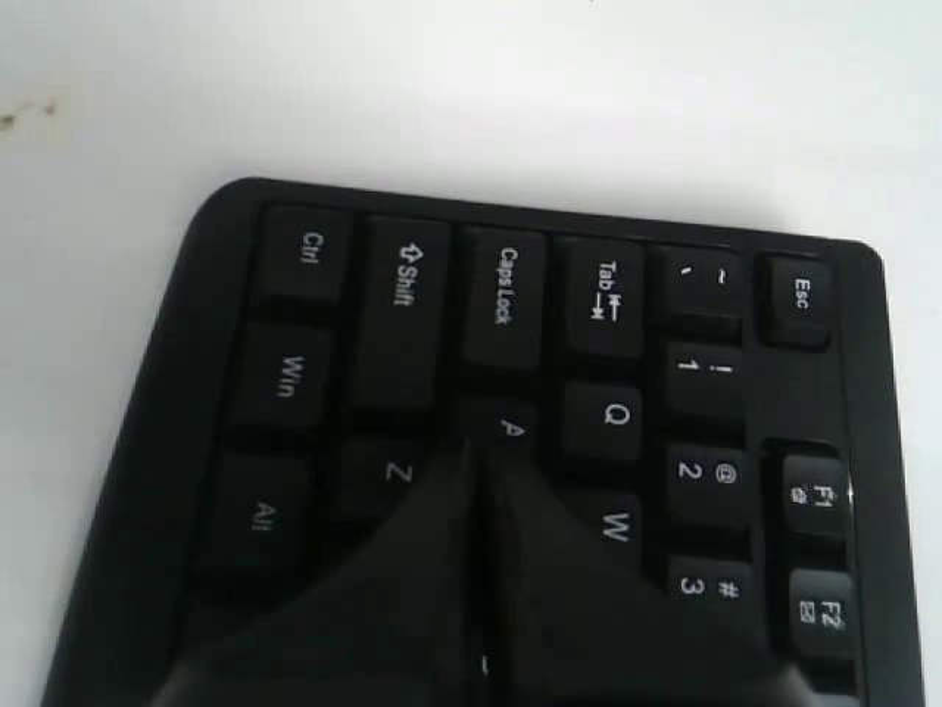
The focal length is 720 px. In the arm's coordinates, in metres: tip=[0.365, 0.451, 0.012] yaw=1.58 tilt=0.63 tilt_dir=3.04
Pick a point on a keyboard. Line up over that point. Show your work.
Keyboard: pixel (688, 376)
Where the gripper would land: (466, 526)
Offset right in the picture ≈ 0.038 m
Offset up in the picture ≈ 0.028 m
Picture right, in the arm's axes = (cos(yaw), sin(yaw)) = (cos(1.58), sin(1.58)) = (-0.009, 1.000)
Picture up, in the arm's axes = (-sin(yaw), cos(yaw)) = (-1.000, -0.009)
Move = offset right · picture right + offset up · picture up = 0.038 · (-0.009, 1.000) + 0.028 · (-1.000, -0.009) = (-0.028, 0.038) m
Target = tip + move = (0.365, 0.451) + (-0.028, 0.038) = (0.337, 0.489) m
Distance to move = √((-0.028)² + 0.038²) = 0.047 m
Lined up before the move (within 0.02 m)? 0.047 ≥ 0.02, so no
